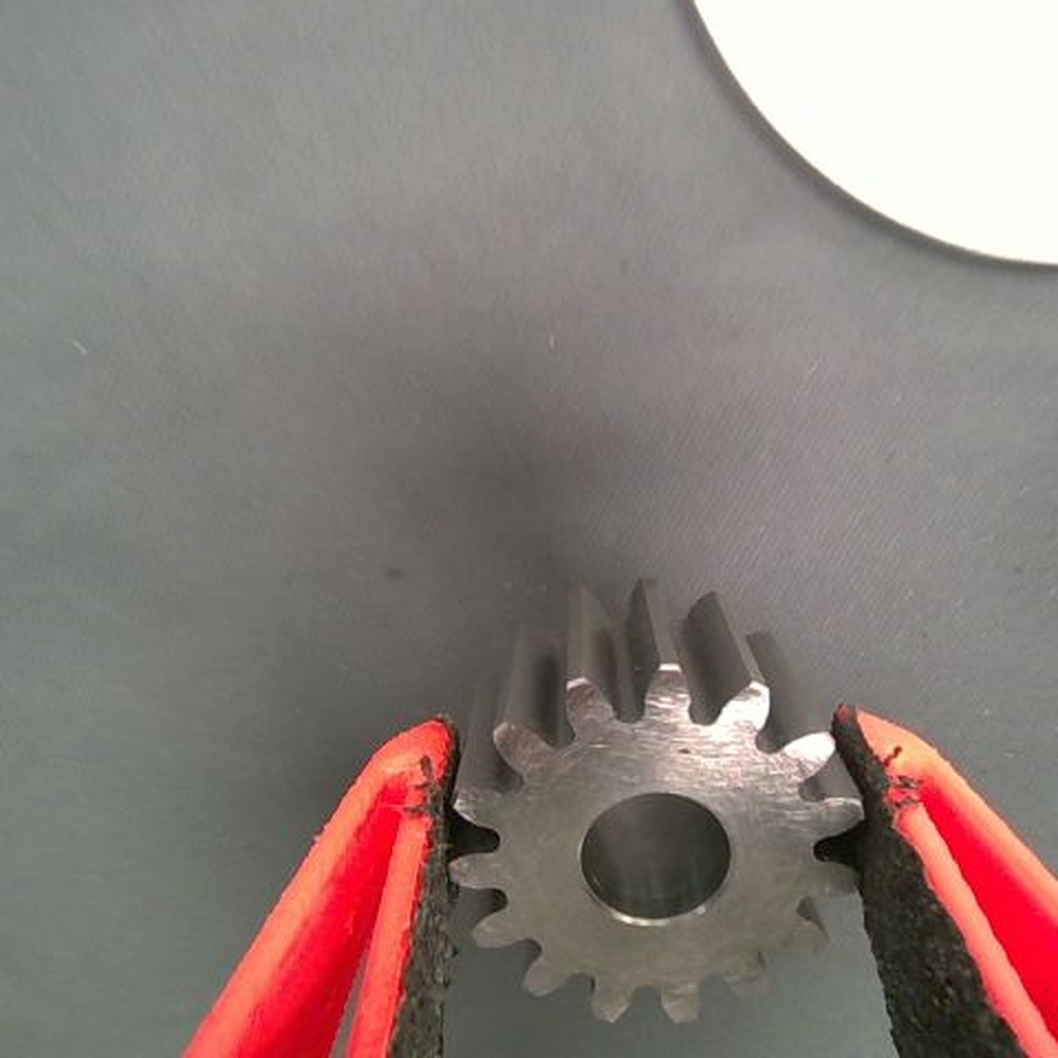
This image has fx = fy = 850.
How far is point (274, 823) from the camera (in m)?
0.160
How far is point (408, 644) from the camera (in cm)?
15.0
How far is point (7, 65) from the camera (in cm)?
12.6
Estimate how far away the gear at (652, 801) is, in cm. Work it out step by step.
Real size: about 3.8 cm
Edge pixels: (457, 795), (860, 809)
Size in pixels = sqrt((860 - 457)^2 + (809 - 795)^2) = 403 px
Distance from the camera = focal length * real size / size in pixels = 850 * 3.8 / 403 = 8.0 cm
